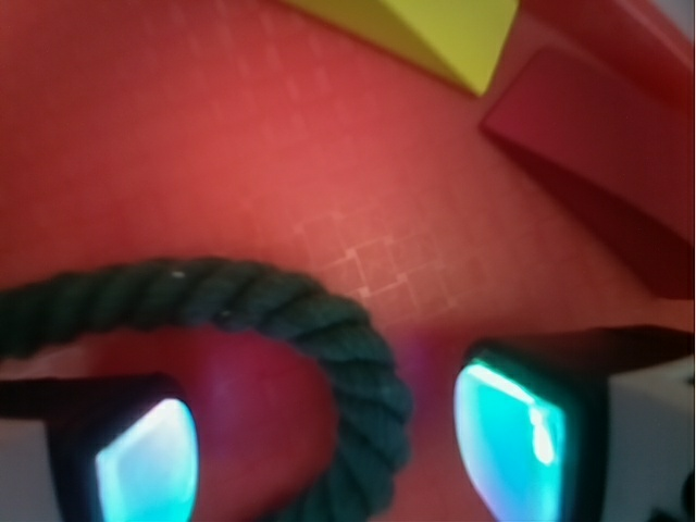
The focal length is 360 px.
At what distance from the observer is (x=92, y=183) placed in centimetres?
7.9
